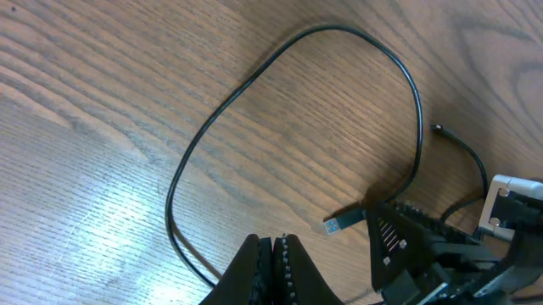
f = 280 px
The image puts the spot at pixel column 327, row 60 at a depth of 9.7 inches.
The z-distance from the camera to the spot at pixel column 53, row 47 is 7.8 inches.
The depth at the spot at pixel column 284, row 108 is 9.6 inches.
The spot at pixel column 226, row 85 is at a depth of 9.0 inches.
